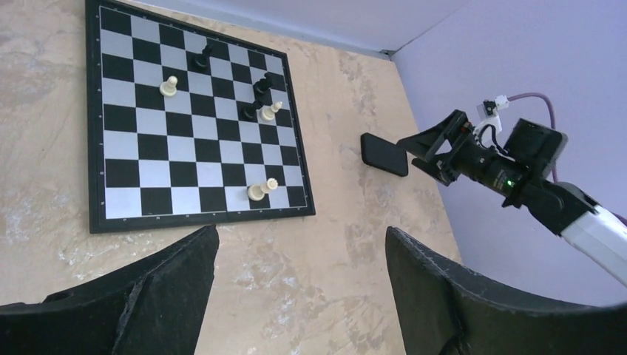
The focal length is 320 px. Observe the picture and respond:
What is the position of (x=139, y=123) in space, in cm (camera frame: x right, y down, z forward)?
(-22.8, -7.3, 40.1)

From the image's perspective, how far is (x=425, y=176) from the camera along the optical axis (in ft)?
2.782

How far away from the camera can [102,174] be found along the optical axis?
0.360 m

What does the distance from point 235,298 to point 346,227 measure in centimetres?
25.0

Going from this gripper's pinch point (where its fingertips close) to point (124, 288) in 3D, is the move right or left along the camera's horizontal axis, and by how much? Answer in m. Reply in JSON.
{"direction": "left", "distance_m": 0.040}

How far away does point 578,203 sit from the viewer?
1.371ft

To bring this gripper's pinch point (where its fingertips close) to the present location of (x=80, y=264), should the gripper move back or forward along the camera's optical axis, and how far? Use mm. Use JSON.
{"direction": "forward", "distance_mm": 192}

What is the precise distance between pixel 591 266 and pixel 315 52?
741mm

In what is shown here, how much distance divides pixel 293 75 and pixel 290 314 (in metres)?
0.442

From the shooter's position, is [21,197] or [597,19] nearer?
[21,197]

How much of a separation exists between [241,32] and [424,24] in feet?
1.677

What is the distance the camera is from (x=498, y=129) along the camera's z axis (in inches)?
21.17

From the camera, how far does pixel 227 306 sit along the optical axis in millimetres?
425

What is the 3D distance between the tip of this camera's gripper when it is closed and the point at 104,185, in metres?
0.316

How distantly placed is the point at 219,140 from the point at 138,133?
0.107 metres

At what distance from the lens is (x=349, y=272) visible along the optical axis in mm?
577

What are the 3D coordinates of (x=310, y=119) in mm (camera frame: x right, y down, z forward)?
(-15, -120, 630)

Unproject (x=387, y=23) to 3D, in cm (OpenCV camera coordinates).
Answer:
(16.9, -38.7, 77.9)

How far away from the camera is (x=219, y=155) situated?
460 mm

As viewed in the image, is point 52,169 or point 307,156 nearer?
point 52,169

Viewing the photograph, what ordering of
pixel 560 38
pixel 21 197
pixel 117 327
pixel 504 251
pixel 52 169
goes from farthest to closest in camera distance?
pixel 504 251 > pixel 560 38 > pixel 52 169 > pixel 21 197 > pixel 117 327

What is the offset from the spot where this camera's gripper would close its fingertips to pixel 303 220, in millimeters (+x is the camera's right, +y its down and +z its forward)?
(-18, 44, 399)

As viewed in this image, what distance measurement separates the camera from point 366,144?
0.702 meters

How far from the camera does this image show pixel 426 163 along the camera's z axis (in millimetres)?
579

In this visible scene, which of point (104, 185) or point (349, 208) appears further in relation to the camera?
point (349, 208)

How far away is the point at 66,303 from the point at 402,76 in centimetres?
97.9

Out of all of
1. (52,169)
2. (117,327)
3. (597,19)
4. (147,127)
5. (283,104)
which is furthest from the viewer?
(597,19)
